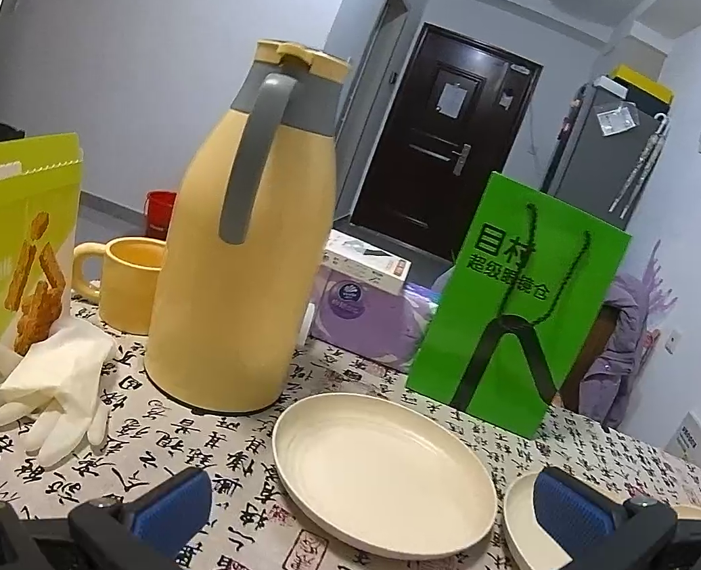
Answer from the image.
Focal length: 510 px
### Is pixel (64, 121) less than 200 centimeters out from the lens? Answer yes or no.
No

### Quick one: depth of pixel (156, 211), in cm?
285

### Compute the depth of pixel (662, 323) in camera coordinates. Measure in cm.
196

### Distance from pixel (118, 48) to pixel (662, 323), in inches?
138

